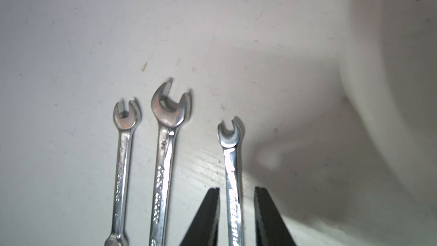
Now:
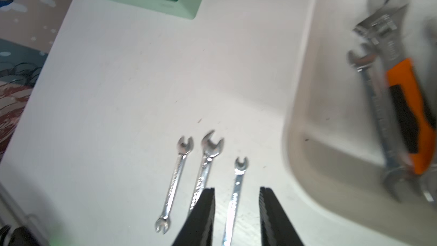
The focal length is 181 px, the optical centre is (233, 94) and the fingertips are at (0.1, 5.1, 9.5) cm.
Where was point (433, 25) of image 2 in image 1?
out of view
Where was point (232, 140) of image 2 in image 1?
[208, 91]
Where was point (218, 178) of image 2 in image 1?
[194, 160]
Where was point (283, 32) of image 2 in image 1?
out of view
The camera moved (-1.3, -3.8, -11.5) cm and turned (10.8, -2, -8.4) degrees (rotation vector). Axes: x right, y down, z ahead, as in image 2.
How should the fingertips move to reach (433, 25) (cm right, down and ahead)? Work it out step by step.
Match in image 1: out of view, so can't triangulate
Depth by eye ~ 18.4 cm
Right of the camera ~ 20.5 cm
Down from the camera ~ -6.5 cm
Offset = (right, down, depth) - fingertips = (20.5, -6.5, 18.4) - (0.1, 5.1, 9.5) = (20.4, -11.6, 8.9) cm
If I closed now, would that point be between the fingertips? no
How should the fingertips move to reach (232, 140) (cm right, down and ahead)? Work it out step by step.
Match in image 1: (208, 91)
Lens distortion: small
Without the rotation = (208, 91) rotated by (-10.8, 2, 8.4) degrees = (212, 122)
Parallax in x = 212 - 232 = -20 px
Pixels from centre = 212 - 233 = -21 px
Depth = (focal length * move right - pixels from centre * move ahead) / parallax = (181 * (-1.3) - (-21) * (-11.5)) / (-20) = (-235.3 - 241.5) / (-20) = -476.8 / (-20) = 23.8 cm
Right of the camera ~ -0.1 cm
Down from the camera ~ 5.7 cm
Offset = (right, down, depth) - fingertips = (-0.1, 5.7, 23.8) - (0.1, 5.1, 9.5) = (-0.2, 0.6, 14.3) cm
If I closed now, would that point be between the fingertips? no
